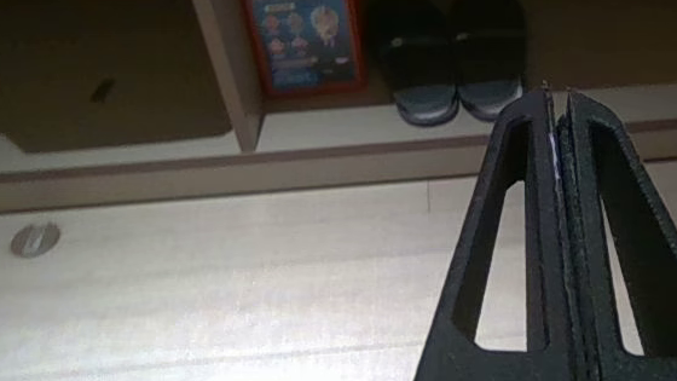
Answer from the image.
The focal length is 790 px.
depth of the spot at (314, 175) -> 1045 mm
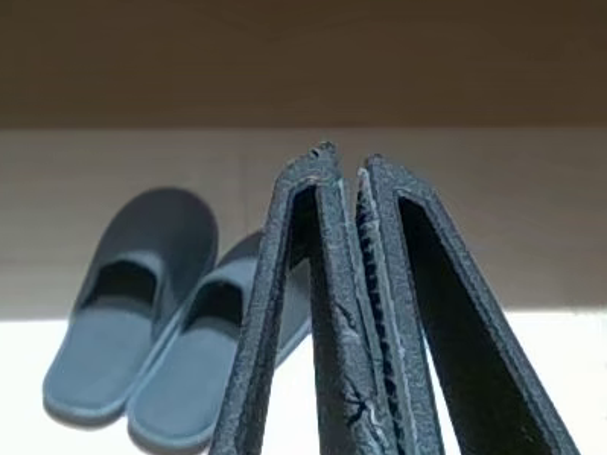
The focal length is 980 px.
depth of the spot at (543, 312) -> 945 mm
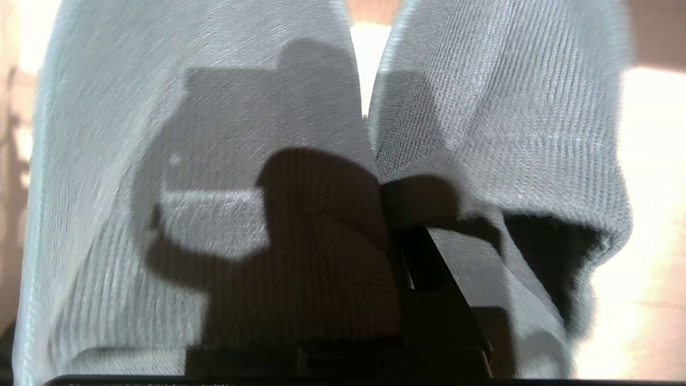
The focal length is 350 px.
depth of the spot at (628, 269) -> 482 mm
